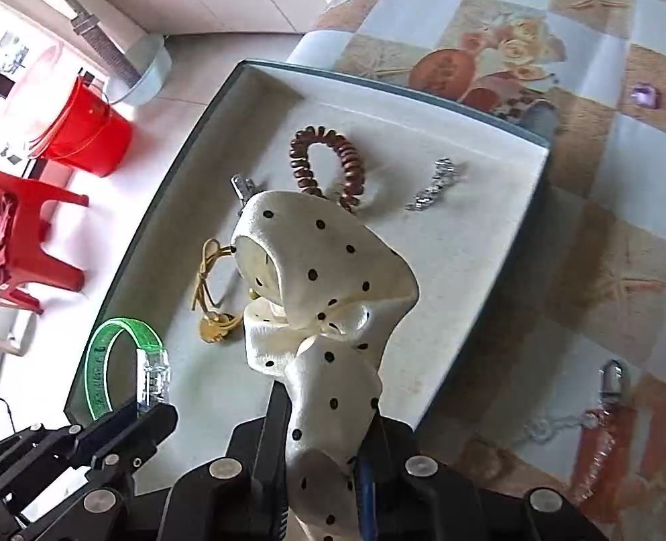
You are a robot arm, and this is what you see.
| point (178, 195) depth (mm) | 269 |
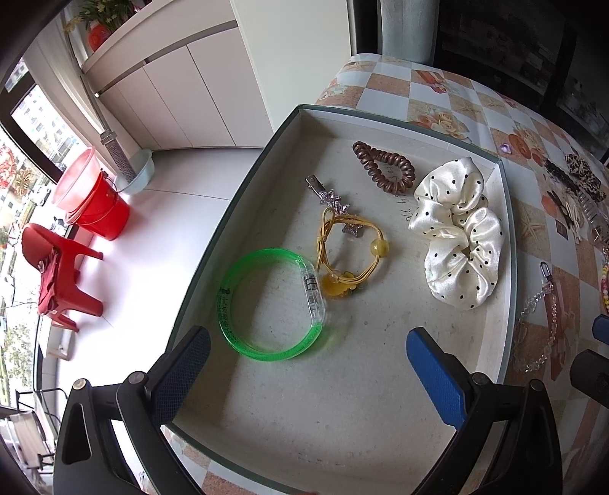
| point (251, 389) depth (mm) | 141 |
